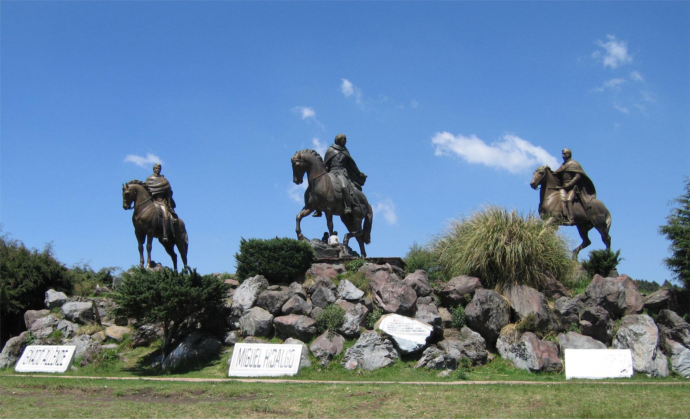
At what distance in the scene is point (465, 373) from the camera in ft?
43.0

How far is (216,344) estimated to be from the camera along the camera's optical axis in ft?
49.8

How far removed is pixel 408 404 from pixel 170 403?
4358 mm

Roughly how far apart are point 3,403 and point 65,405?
143cm

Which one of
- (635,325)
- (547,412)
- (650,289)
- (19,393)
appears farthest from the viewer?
(650,289)

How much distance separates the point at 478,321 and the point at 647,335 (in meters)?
4.09

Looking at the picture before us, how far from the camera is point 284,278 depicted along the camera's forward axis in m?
17.2

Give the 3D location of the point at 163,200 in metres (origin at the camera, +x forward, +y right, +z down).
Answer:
(20.42, -6.44, -0.31)

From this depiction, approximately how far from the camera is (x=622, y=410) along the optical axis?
9219 mm

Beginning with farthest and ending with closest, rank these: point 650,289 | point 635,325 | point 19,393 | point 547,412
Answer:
point 650,289
point 635,325
point 19,393
point 547,412

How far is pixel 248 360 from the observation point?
13602mm

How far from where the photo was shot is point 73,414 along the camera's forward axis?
9.88 metres

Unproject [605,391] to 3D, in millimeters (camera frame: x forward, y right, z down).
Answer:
(10672, 4826, 3361)

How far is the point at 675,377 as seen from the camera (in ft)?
45.0

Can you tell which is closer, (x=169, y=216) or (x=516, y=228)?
(x=516, y=228)

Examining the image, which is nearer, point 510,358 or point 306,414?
point 306,414

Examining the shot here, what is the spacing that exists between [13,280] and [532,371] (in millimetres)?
18044

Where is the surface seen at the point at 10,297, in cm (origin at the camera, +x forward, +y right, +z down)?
(2047, -1188, 311)

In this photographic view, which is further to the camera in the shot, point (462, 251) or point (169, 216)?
point (169, 216)

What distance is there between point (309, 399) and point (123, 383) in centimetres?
482

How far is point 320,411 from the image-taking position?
970cm

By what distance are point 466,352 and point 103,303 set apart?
39.9ft

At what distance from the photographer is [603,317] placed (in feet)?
49.2
